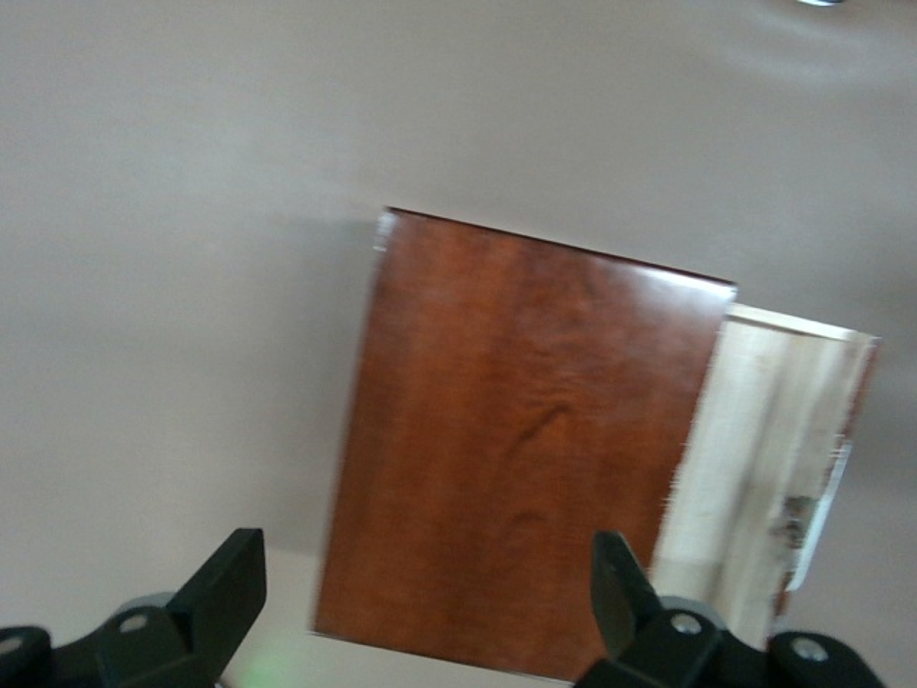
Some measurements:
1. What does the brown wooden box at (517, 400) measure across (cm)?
24.7 cm.
